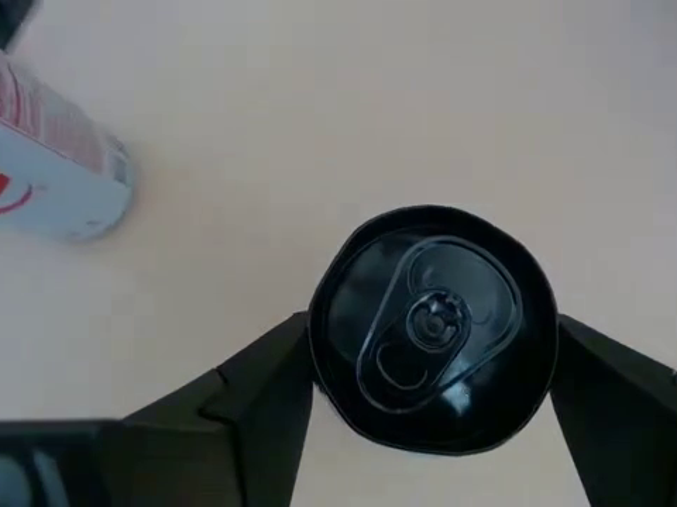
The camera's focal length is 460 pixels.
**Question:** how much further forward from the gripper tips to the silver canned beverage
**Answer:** 69 mm

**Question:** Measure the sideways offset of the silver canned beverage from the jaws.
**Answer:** 140 mm left

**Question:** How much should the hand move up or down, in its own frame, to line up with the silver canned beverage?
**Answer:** 27 mm up

